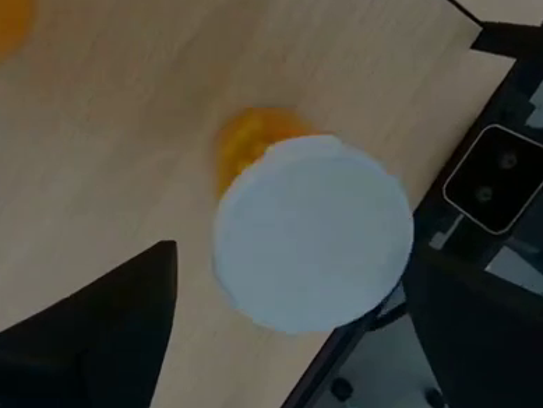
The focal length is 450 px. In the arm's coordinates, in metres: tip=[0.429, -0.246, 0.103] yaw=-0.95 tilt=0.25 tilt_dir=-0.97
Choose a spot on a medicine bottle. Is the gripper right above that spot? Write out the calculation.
Medicine bottle: pixel (311, 253)
Going straight down, the gripper lands at: (297, 263)
Offset right in the picture: about -0.001 m
Offset up in the picture: about 0.008 m
Picture right, in the arm's axes = (cos(yaw), sin(yaw)) = (cos(-0.95), sin(-0.95)) = (0.582, -0.813)
Picture up, in the arm's axes = (-sin(yaw), cos(yaw)) = (0.813, 0.582)
Move = offset right * picture right + offset up * picture up = -0.001 * (0.582, -0.813) + 0.008 * (0.813, 0.582) = (0.006, 0.005) m
Goal = tip + move = (0.429, -0.246) + (0.006, 0.005) = (0.435, -0.241) m
Distance to move = sqrt(0.006^2 + 0.005^2) = 0.008 m
Lined up (within 0.02 m)? 0.008 < 0.02, so yes
